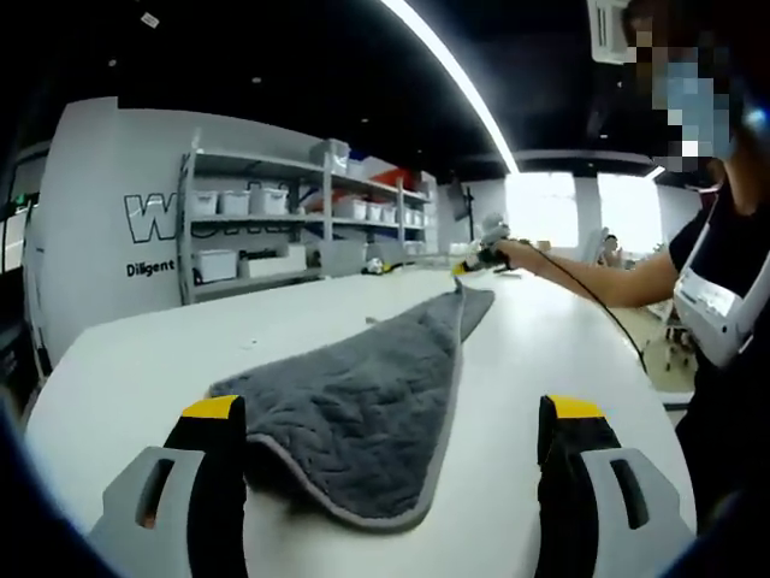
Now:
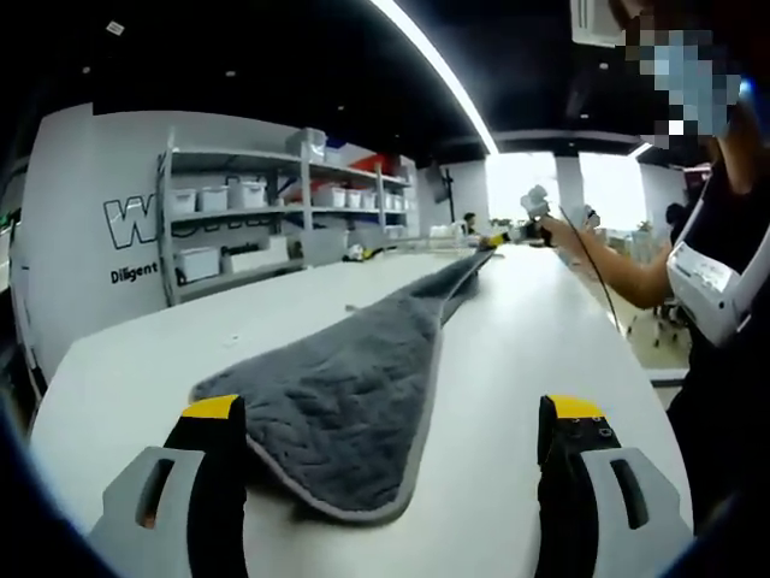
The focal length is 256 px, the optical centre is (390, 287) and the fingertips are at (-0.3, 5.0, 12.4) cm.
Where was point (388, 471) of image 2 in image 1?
[408, 480]
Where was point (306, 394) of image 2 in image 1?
[329, 401]
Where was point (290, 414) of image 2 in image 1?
[315, 421]
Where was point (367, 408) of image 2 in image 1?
[388, 419]
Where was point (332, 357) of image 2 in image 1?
[356, 366]
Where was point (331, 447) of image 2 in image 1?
[351, 455]
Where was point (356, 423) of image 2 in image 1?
[377, 432]
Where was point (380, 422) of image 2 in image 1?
[400, 432]
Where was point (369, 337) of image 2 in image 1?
[394, 350]
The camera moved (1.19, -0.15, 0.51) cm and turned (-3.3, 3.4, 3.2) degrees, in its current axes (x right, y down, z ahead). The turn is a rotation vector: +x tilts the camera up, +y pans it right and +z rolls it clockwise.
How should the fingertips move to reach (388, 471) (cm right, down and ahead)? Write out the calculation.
In image 1: (408, 480)
Lens distortion: too large to triangulate
Estimated depth ≈ 13.1 cm
Right of the camera ≈ -0.1 cm
Down from the camera ≈ 11.6 cm
From the fingertips = (right, down, depth) - fingertips = (-0.1, 11.6, 13.1) - (-0.3, 5.0, 12.4) = (0.2, 6.6, 0.7) cm
Would the fingertips close on that exact spot? no
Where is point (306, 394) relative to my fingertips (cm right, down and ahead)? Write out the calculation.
In image 1: (329, 401)
Lens distortion: too large to triangulate
Estimated depth ≈ 20.2 cm
Right of the camera ≈ -7.4 cm
Down from the camera ≈ 9.3 cm
From the fingertips = (right, down, depth) - fingertips = (-7.4, 9.3, 20.2) - (-0.3, 5.0, 12.4) = (-7.1, 4.3, 7.8) cm
Would the fingertips close on that exact spot? no
